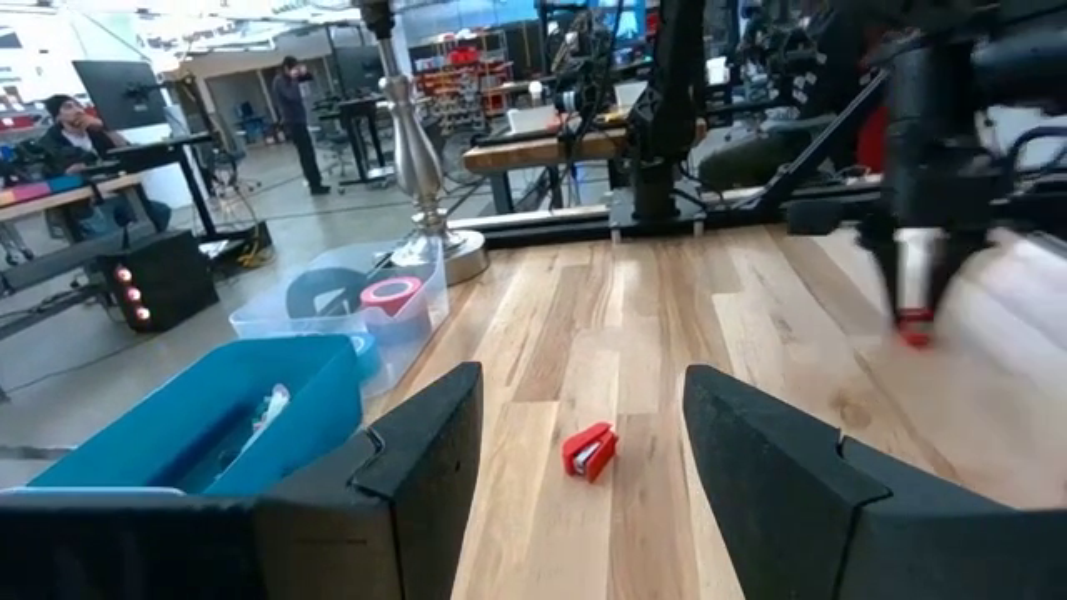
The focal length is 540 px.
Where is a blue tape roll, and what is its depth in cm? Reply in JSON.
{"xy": [369, 359], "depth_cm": 46.2}
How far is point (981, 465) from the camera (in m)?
0.31
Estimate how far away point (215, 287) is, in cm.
369.2
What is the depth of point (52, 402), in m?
2.60
